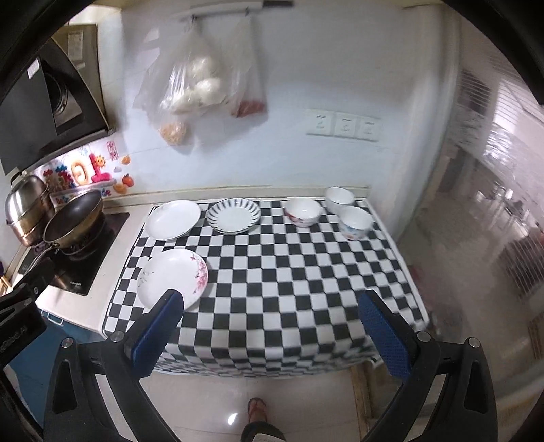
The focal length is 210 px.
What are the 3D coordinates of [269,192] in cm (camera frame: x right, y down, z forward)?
(-1.3, -14.8, 78.8)

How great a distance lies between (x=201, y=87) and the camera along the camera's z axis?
41.2cm

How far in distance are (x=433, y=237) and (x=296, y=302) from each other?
1.643 feet

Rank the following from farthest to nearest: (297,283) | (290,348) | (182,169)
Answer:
(182,169)
(297,283)
(290,348)

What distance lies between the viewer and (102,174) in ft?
2.12

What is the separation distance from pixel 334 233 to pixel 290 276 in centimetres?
22.6

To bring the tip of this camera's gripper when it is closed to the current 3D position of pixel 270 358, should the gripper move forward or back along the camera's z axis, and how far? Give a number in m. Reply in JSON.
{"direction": "forward", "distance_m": 0.278}

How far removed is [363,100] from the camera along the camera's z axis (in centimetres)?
54.0

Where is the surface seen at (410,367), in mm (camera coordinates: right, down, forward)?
(51, 51, 53)

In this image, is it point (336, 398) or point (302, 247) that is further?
point (336, 398)

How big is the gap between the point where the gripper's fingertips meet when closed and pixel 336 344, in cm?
37.7

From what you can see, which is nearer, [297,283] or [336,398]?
[297,283]

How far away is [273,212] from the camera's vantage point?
730 millimetres

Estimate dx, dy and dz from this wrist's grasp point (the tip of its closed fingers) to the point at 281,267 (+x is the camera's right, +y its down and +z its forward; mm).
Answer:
(22, 61, 432)

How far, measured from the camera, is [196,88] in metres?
0.41

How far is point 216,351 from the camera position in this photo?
1.268ft

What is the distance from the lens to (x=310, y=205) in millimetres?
719

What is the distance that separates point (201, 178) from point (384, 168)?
0.70m

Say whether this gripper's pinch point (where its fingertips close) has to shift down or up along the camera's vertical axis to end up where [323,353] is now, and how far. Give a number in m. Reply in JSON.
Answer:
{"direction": "down", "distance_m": 0.243}

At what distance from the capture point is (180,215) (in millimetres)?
707

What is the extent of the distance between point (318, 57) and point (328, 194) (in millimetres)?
487

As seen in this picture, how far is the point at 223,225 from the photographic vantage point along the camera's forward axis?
2.216ft

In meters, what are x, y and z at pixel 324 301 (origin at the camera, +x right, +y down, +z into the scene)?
(0.126, 0.172, 0.485)

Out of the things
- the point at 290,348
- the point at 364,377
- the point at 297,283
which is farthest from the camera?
the point at 364,377

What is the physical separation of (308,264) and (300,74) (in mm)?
558

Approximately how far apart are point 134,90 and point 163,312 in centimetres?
73.4

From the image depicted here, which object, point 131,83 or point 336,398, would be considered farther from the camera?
point 336,398
